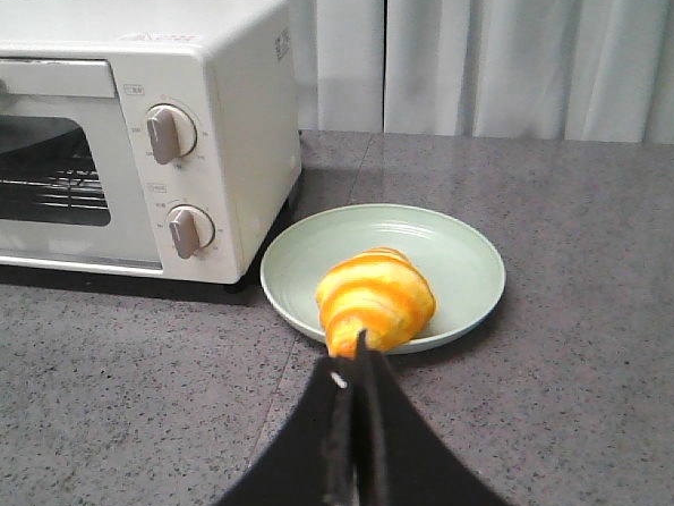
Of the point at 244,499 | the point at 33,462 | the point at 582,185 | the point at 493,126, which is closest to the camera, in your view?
the point at 244,499

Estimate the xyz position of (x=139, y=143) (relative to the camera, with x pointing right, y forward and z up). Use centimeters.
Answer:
(-13.3, 37.7, 7.4)

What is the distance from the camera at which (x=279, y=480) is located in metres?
0.07

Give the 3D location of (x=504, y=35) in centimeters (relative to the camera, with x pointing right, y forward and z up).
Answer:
(19.9, 66.3, 25.8)

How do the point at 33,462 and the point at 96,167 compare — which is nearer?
the point at 33,462

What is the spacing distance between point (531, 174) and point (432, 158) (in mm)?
119

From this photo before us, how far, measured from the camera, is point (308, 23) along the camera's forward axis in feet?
2.31

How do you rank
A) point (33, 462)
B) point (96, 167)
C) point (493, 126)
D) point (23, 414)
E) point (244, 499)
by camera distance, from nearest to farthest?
point (244, 499)
point (33, 462)
point (23, 414)
point (96, 167)
point (493, 126)

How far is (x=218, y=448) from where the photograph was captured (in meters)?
0.34

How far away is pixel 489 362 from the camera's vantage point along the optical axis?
15.54 inches

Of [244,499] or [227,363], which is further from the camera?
[227,363]

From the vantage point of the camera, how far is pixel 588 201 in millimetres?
587

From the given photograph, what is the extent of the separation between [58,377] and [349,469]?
36.0cm

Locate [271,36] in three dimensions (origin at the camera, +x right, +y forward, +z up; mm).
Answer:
(-54, 456, 177)

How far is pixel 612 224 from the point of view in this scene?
1.794 feet

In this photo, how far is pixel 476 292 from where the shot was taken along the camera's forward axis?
1.447 ft

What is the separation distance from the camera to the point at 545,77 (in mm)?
687

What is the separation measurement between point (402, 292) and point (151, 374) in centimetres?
18.4

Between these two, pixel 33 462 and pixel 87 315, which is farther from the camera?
pixel 87 315

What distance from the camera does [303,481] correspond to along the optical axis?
7.1cm

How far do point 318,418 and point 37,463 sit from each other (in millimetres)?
319

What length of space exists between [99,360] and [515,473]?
290 mm

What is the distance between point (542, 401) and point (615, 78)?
0.47 meters
